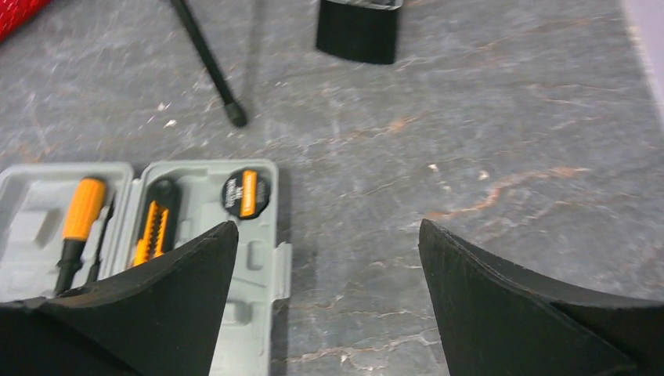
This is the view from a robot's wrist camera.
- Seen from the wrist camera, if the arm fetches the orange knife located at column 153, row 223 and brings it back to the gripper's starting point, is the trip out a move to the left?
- yes
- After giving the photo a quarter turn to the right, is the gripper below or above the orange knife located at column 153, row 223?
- below
